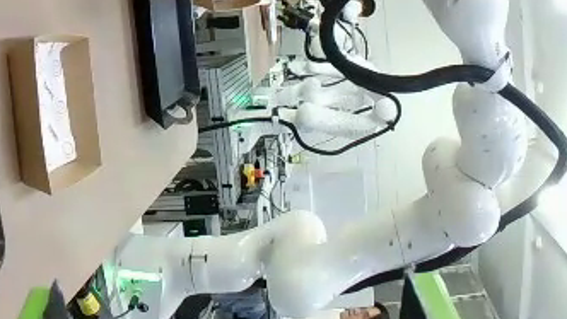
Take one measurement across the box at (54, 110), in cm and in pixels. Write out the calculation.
True size: about 15.0 cm
Endpoints: (47, 38), (62, 187)
Size in the image = sqrt((62 - 47)^2 + (187 - 38)^2) = 150 px
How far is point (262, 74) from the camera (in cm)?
284.1
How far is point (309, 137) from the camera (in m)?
2.869
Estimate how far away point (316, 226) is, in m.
1.119
